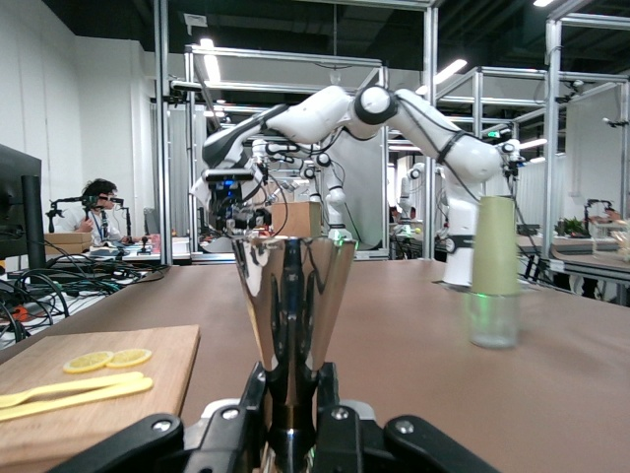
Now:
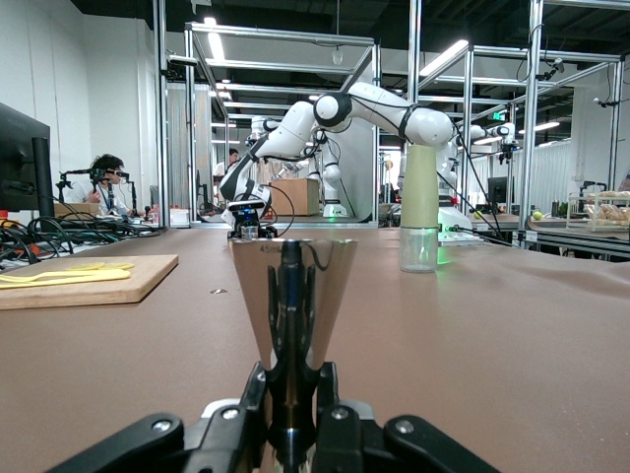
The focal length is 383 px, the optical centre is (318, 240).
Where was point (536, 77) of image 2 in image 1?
[556, 99]
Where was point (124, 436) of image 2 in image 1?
on the gripper
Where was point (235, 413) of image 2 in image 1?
on the gripper
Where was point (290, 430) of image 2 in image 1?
moved
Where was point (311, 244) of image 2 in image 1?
moved
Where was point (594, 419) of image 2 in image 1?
out of view
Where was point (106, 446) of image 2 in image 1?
on the gripper
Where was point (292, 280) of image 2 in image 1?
moved
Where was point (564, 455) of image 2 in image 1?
out of view
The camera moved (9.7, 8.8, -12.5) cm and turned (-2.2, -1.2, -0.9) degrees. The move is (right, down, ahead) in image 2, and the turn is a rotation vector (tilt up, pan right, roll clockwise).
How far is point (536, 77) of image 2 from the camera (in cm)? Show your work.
In image 1: (556, 99)
Lens distortion: small
Without the rotation = (556, 99) rotated by (2.2, 1.2, 0.9) degrees = (573, 84)
Disparity in x = 573 - 536 = 37 px
Pixels from centre = 573 - 318 = 255 px
Depth = (focal length × move right - pixels from centre × move ahead) / disparity = (383 × 9.7 - 255 × (-12.5)) / 37 = (3715.1 - (-3187.5)) / 37 = 6902.6 / 37 = 186.6 cm
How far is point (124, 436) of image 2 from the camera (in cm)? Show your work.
In image 1: it moves with the camera, so can't triangulate
Depth by eye ≈ 10.5 cm
